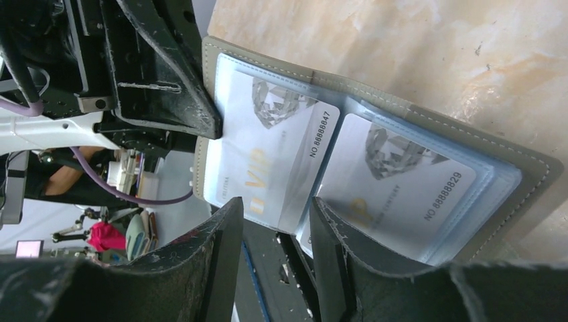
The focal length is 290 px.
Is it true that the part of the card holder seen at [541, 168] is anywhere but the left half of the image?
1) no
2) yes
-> 2
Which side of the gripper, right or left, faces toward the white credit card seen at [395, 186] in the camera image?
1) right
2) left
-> 1
